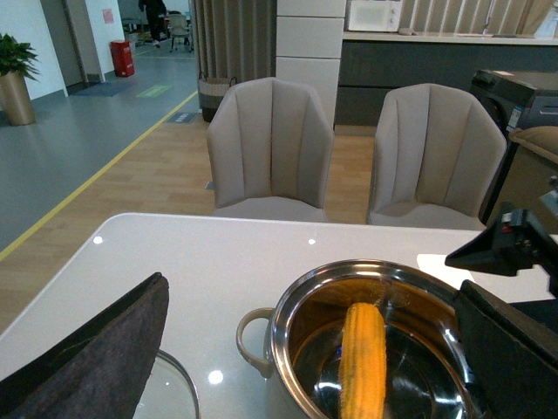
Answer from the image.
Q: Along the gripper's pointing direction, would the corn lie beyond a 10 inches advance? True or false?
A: False.
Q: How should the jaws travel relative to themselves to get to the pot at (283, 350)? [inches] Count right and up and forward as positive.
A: [-0.1, -8.6, +6.0]
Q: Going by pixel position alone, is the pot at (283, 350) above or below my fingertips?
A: Below.
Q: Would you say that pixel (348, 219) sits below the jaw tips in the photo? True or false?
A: False.
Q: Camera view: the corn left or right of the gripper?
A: right
